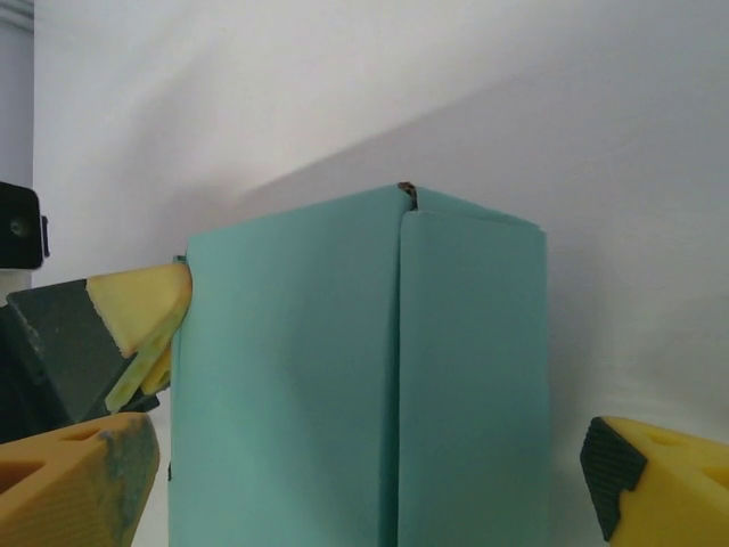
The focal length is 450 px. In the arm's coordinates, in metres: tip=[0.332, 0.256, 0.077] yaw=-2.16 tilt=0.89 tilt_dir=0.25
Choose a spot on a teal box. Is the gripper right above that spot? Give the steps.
Teal box: pixel (360, 405)
Spot straight below the gripper: (371, 442)
Error right in the picture ~ 0.006 m (measured parallel to the ground, though from here the point appears left of the landing spot)
Error up in the picture ~ 0.010 m
Picture right, in the arm's axes = (cos(yaw), sin(yaw)) = (cos(-2.16), sin(-2.16)) = (-0.556, -0.831)
Picture up, in the arm's axes = (-sin(yaw), cos(yaw)) = (0.831, -0.556)
Move = error right * picture right + error up * picture up = 0.006 * (-0.556, -0.831) + 0.010 * (0.831, -0.556) = (0.005, -0.011) m
Target = tip + move = (0.332, 0.256) + (0.005, -0.011) = (0.337, 0.245) m
Length of the move = sqrt(0.005**2 + (-0.011)**2) = 0.012 m
Lined up (within 0.02 m)? 0.012 < 0.02, so yes
